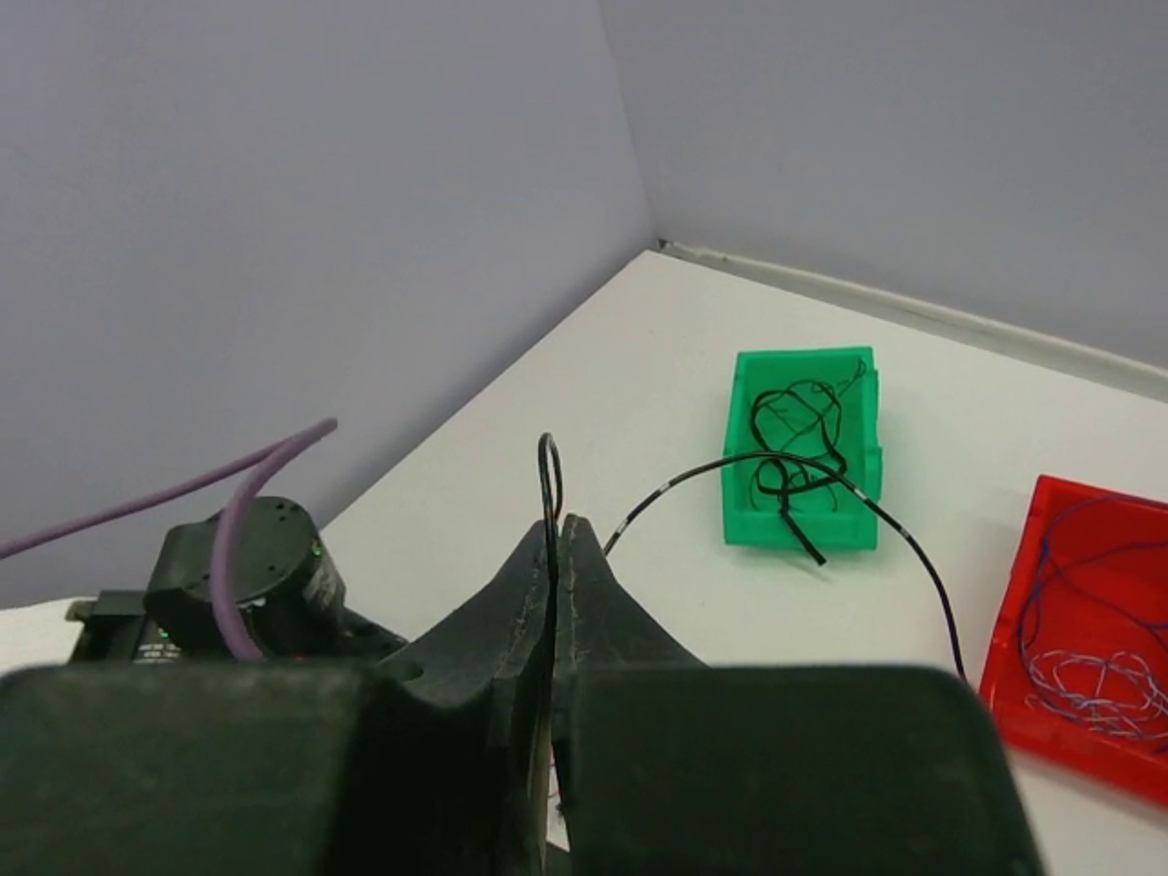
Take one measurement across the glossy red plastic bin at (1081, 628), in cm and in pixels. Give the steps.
Real span ~ 18.3 cm
Edges: (1074, 482), (1074, 767)
Apparent span = 767 - 482 = 285 px
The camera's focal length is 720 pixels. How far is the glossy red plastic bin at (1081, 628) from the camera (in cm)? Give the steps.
Depth = focal length * real span / apparent span = 720 * 18.3 / 285 = 46.2 cm
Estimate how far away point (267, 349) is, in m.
0.69
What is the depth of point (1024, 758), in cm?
45.8
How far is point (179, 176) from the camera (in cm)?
58.0
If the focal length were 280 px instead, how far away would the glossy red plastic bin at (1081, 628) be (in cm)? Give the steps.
Depth = focal length * real span / apparent span = 280 * 18.3 / 285 = 18.0 cm
